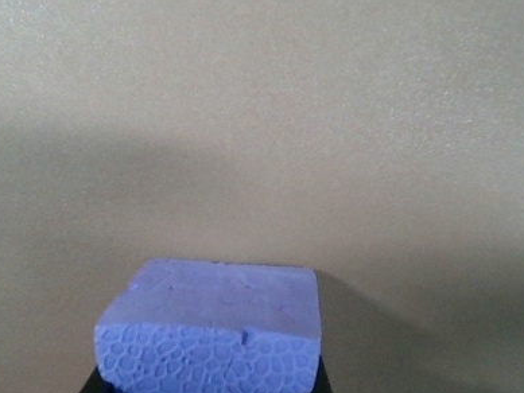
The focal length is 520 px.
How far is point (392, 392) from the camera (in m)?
0.192
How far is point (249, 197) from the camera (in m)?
0.185
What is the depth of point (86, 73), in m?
0.181
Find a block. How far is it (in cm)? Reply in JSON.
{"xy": [209, 346], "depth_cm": 13.0}
